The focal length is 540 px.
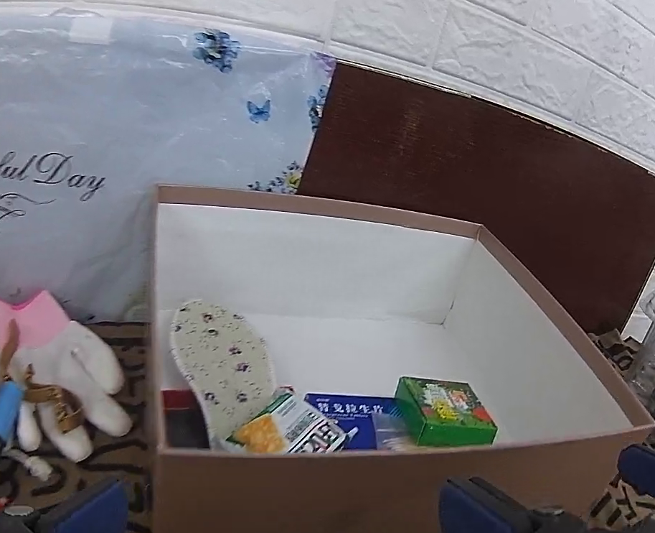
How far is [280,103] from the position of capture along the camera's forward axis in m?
0.394

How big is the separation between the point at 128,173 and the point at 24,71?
11.4 cm

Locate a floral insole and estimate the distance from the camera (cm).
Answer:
(222, 355), 37.6 cm

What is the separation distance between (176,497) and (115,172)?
0.266m

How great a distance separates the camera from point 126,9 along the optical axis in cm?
35.0

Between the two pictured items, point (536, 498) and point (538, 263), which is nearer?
point (536, 498)

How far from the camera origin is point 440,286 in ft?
1.676

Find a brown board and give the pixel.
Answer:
[491,183]

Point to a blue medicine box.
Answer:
(347,413)

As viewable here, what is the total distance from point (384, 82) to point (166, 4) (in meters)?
0.179

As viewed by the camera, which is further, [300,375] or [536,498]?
[300,375]

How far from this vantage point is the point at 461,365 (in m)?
0.487

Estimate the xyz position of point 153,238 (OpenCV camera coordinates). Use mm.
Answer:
(-106, -19, 316)

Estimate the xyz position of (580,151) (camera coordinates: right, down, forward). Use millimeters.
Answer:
(257, -125, 496)

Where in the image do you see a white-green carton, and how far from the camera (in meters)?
(290, 431), 0.308 meters

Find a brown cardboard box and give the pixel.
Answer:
(361, 499)

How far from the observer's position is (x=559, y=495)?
0.287 m

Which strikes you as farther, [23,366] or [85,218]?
[85,218]

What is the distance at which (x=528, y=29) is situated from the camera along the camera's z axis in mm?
461

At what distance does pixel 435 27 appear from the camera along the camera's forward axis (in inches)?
17.17

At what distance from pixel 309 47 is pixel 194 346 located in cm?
25.5

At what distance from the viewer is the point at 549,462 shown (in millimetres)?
254

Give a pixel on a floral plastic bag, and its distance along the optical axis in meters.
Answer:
(17, 169), 0.350 meters
